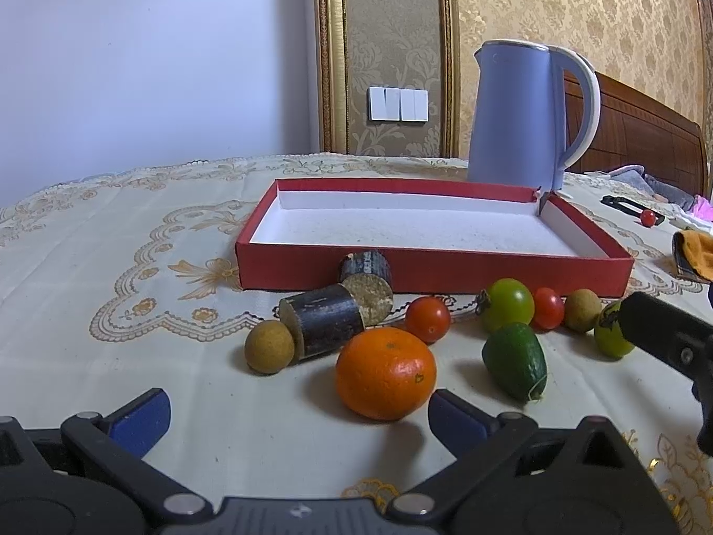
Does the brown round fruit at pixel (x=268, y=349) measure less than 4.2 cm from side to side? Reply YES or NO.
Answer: YES
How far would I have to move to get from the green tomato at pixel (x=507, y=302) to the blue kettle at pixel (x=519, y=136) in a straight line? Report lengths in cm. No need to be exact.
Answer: 37
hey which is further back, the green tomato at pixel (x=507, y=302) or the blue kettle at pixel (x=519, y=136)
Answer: blue kettle
